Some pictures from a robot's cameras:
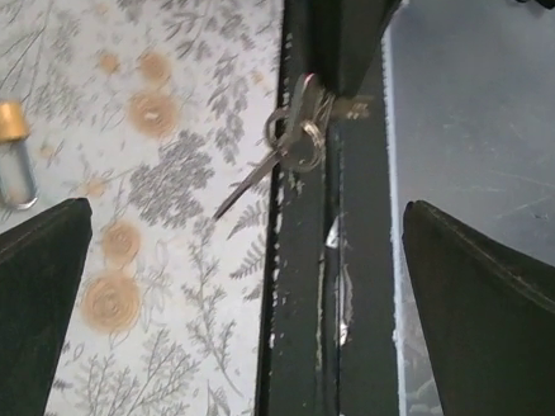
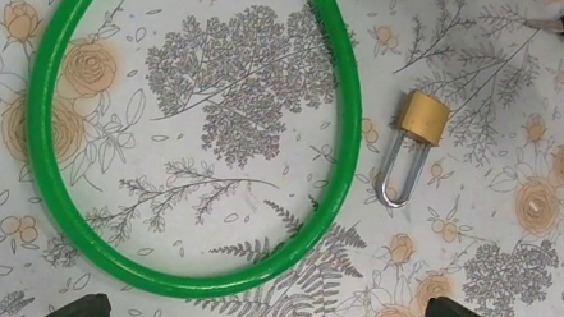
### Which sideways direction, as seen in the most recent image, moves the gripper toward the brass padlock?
right

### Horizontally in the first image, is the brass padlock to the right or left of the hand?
left

